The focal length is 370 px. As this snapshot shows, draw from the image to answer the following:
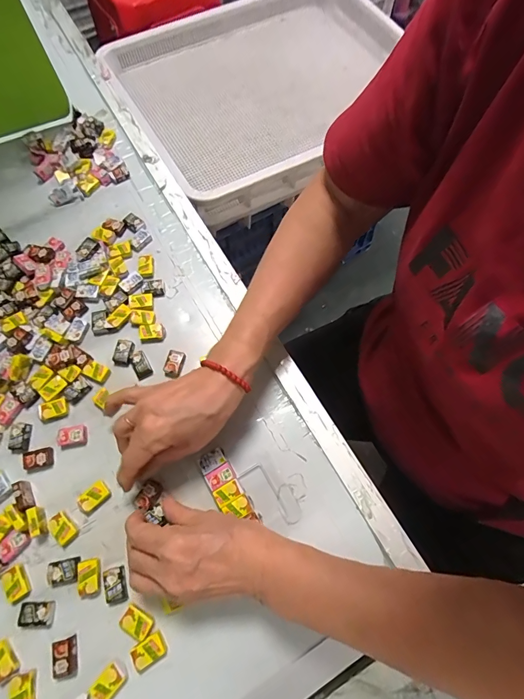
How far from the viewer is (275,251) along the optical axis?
0.345 meters

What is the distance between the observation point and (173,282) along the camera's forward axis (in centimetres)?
43.0

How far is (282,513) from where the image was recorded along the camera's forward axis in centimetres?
33.9

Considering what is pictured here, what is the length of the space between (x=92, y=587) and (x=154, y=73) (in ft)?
3.317

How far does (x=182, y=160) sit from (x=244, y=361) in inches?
21.80

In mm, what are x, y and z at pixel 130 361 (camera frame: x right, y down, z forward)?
(-140, 13, 389)

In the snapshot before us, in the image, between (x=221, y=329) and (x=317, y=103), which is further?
(x=317, y=103)

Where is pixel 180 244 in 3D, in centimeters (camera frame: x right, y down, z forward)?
(-10.2, -13.1, 45.7)

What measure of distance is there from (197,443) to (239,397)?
5.3cm

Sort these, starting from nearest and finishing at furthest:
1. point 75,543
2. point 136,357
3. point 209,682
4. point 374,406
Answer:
point 209,682, point 75,543, point 136,357, point 374,406

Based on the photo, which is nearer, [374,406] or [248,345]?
[248,345]

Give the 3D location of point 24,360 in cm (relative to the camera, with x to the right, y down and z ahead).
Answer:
(-24.5, 1.1, 37.7)

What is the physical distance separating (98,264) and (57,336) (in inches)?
3.80

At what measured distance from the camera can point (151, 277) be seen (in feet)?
1.410

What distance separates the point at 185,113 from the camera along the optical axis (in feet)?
2.490

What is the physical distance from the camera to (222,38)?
3.033 ft

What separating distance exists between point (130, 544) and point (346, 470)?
0.653 feet

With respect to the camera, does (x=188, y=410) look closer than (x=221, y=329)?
Yes

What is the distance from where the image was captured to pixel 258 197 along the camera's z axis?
708 mm

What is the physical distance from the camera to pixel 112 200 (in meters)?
0.486

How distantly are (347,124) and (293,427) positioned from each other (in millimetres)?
273

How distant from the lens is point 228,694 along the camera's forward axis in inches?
11.44

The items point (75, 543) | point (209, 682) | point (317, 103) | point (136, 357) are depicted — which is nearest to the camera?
point (209, 682)
